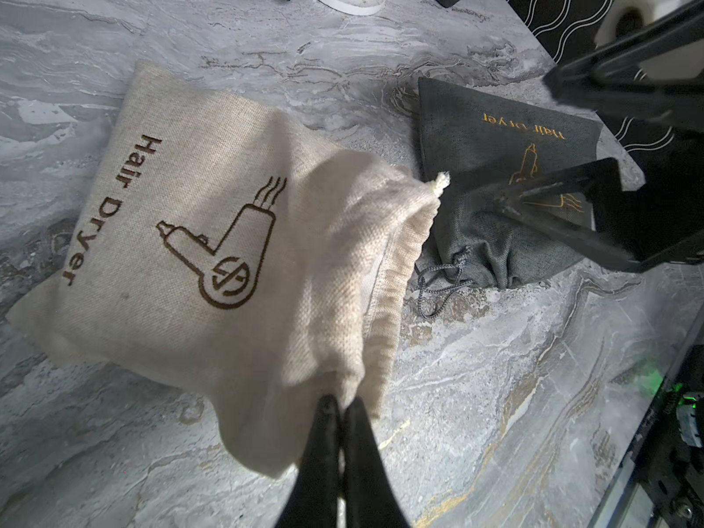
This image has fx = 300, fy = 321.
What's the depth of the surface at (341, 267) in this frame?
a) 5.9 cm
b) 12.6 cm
b)
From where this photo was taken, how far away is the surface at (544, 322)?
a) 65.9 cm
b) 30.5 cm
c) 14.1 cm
b)
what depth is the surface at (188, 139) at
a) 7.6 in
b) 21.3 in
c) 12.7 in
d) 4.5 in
a)
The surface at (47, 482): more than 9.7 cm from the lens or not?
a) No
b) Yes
b)
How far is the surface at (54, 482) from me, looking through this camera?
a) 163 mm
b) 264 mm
a)
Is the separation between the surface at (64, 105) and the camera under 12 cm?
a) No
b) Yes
a)
